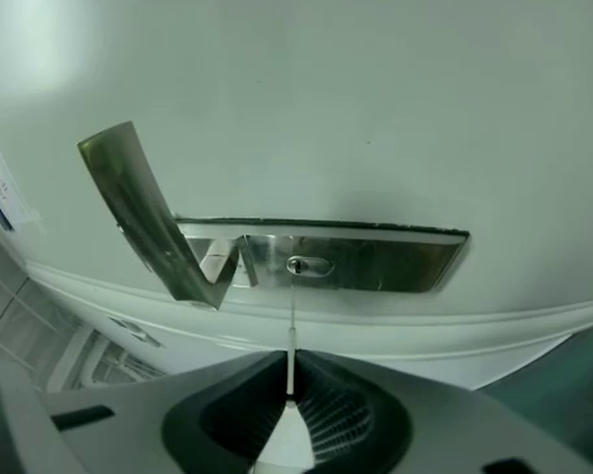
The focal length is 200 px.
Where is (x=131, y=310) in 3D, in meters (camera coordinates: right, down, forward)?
(-0.324, 0.137, 0.301)

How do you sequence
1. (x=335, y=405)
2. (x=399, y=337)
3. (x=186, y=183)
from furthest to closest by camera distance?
1. (x=399, y=337)
2. (x=186, y=183)
3. (x=335, y=405)

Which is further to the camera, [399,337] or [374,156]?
[399,337]

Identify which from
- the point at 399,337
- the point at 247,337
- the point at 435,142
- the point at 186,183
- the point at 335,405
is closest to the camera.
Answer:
the point at 335,405

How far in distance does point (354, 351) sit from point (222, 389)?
25.5 centimetres

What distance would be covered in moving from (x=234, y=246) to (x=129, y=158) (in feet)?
0.316

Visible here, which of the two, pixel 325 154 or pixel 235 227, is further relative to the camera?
pixel 235 227

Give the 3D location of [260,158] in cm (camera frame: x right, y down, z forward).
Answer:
(-2.2, -5.0, 12.0)

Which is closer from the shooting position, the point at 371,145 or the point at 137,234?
the point at 137,234

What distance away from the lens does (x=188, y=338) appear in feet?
1.278

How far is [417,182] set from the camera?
115 millimetres

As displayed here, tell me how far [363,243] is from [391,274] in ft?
0.148

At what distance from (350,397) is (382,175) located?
11.9 cm

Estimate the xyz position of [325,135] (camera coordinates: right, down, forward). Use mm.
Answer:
(17, -58, 107)

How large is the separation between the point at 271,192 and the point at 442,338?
0.310 meters

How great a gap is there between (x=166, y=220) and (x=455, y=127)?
16.9 cm

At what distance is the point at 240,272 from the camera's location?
0.171m

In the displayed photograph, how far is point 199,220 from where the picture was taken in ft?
0.509

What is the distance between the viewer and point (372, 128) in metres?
0.100

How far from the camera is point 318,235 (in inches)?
5.47

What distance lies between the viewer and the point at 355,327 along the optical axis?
23.9 centimetres

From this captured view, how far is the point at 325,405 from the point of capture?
7.2cm

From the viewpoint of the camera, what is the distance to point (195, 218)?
15.6 cm
